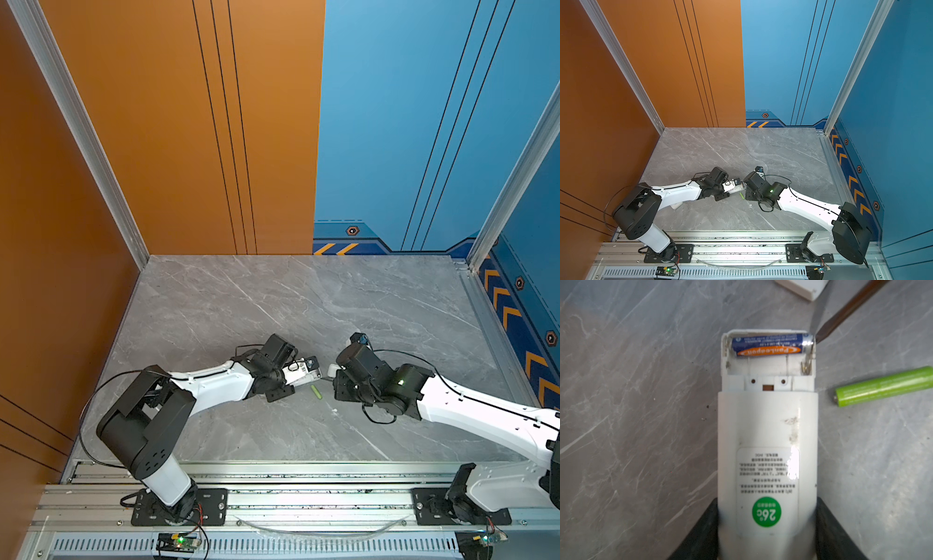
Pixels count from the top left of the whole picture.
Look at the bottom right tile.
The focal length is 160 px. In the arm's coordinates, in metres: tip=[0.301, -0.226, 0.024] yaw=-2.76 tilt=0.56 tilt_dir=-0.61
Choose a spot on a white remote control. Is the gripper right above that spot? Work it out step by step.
White remote control: pixel (767, 437)
Going straight down, the gripper lands at: (766, 508)
Gap right in the picture ≈ 0.006 m
Gap up in the picture ≈ 0.042 m
Picture right, in the arm's axes = (cos(yaw), sin(yaw)) = (cos(-2.76), sin(-2.76)) = (-0.928, -0.372)
Picture up, in the arm's axes = (-sin(yaw), cos(yaw)) = (0.372, -0.928)
Move = gap right * picture right + gap up * picture up = 0.006 * (-0.928, -0.372) + 0.042 * (0.372, -0.928) = (0.010, -0.041) m
Goal = tip + move = (0.301, -0.226) + (0.010, -0.041) = (0.311, -0.267) m
Distance to move = sqrt(0.010^2 + (-0.041)^2) = 0.042 m
Lined up (within 0.02 m)? 0.042 >= 0.02, so no
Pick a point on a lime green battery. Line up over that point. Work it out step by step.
Lime green battery: pixel (885, 385)
Going straight down, the gripper lands at: (766, 508)
Gap right in the picture ≈ 0.062 m
Gap up in the picture ≈ 0.066 m
Picture right, in the arm's axes = (cos(yaw), sin(yaw)) = (cos(-2.76), sin(-2.76)) = (-0.928, -0.372)
Picture up, in the arm's axes = (-sin(yaw), cos(yaw)) = (0.372, -0.928)
Move = gap right * picture right + gap up * picture up = 0.062 * (-0.928, -0.372) + 0.066 * (0.372, -0.928) = (-0.033, -0.084) m
Goal = tip + move = (0.301, -0.226) + (-0.033, -0.084) = (0.268, -0.310) m
Distance to move = sqrt((-0.033)^2 + (-0.084)^2) = 0.090 m
Lined up to begin with (within 0.02 m)? 0.090 >= 0.02, so no
